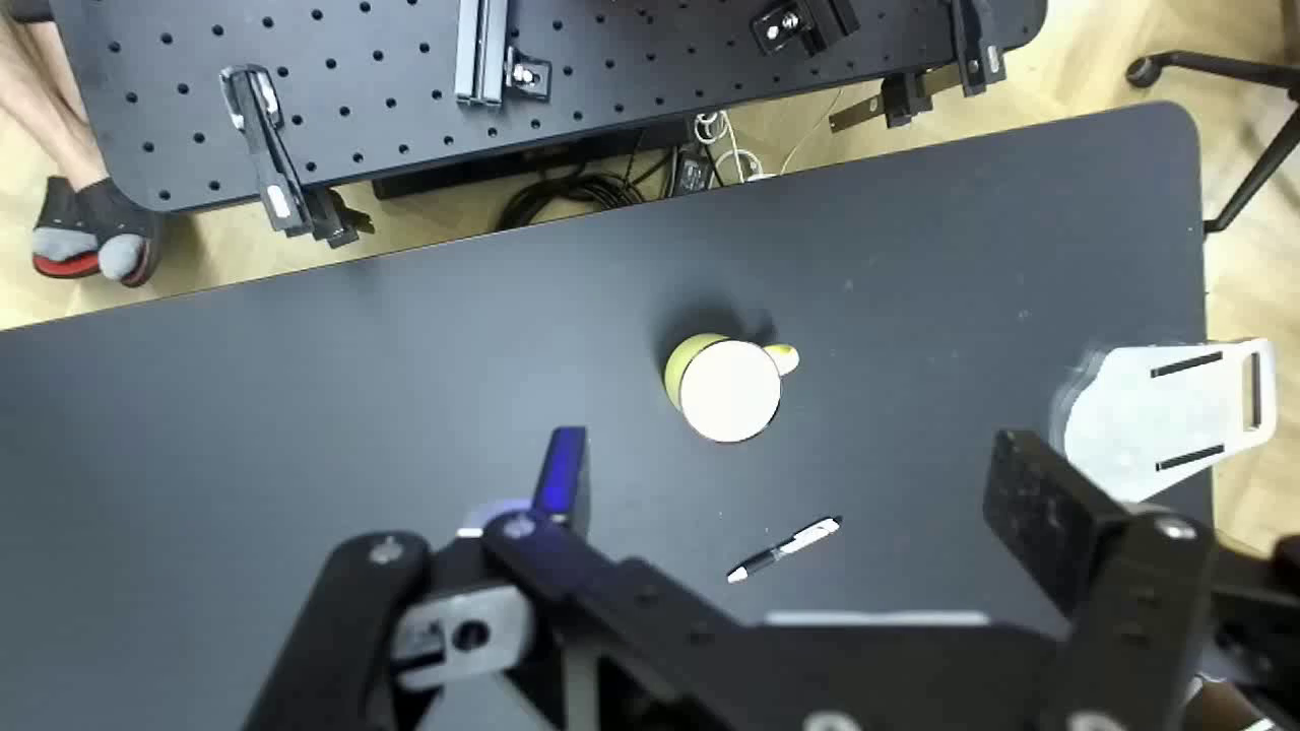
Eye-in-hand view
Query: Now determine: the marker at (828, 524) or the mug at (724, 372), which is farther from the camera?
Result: Of the marker at (828, 524) and the mug at (724, 372), the one sitting further away is the marker.
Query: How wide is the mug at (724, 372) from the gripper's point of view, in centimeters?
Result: The estimated width of the mug at (724, 372) is 10.7 cm.
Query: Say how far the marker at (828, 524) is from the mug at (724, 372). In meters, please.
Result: Measured point to point, the marker at (828, 524) and the mug at (724, 372) are 0.249 m apart.
